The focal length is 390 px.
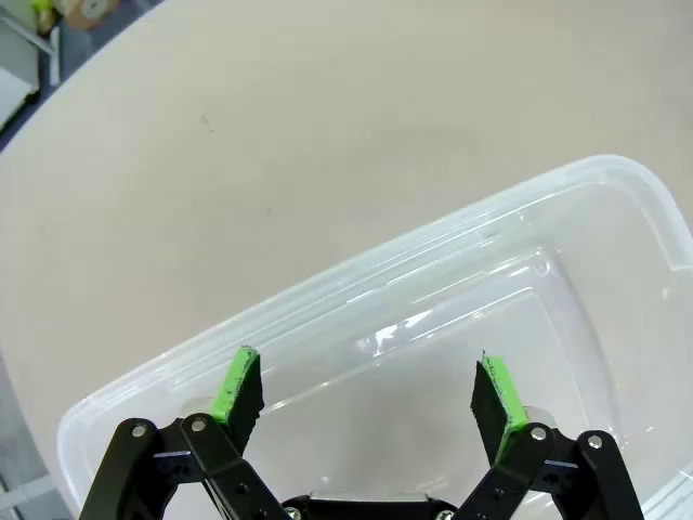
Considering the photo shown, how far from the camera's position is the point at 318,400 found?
0.240m

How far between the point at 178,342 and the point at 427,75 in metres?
0.259

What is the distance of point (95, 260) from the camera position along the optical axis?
0.277 metres

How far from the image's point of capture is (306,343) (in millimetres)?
245

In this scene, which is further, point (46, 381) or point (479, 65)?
point (46, 381)

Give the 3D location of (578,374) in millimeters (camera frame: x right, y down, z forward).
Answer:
(151, 70, 217)

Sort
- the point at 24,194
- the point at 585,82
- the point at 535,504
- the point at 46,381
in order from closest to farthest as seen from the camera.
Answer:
1. the point at 535,504
2. the point at 585,82
3. the point at 46,381
4. the point at 24,194

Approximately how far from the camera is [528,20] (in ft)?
0.805

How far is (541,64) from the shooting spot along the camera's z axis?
9.47 inches

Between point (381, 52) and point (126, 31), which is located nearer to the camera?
point (381, 52)

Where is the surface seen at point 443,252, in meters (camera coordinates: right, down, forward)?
(0.060, -0.008, 0.238)

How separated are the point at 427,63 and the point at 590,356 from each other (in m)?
0.231

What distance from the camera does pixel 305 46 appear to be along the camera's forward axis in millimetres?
269

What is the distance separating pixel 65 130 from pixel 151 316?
0.222 metres

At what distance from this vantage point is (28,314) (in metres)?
0.287

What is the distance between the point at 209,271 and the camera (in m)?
0.260

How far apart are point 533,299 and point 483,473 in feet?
0.386

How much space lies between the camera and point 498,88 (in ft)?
0.799

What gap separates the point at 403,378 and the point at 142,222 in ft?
0.725

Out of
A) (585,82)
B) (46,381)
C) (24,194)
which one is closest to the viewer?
(585,82)

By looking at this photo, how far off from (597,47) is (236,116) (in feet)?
0.962

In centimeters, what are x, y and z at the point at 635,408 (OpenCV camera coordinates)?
(20.1, 9.9, 20.7)

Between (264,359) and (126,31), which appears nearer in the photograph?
(264,359)
